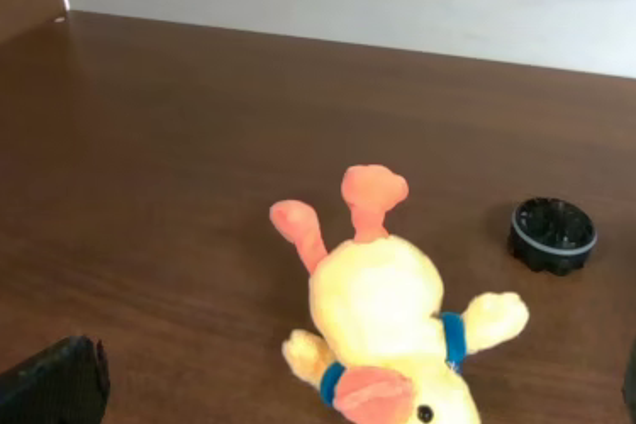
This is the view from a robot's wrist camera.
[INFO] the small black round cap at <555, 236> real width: 2.0 in
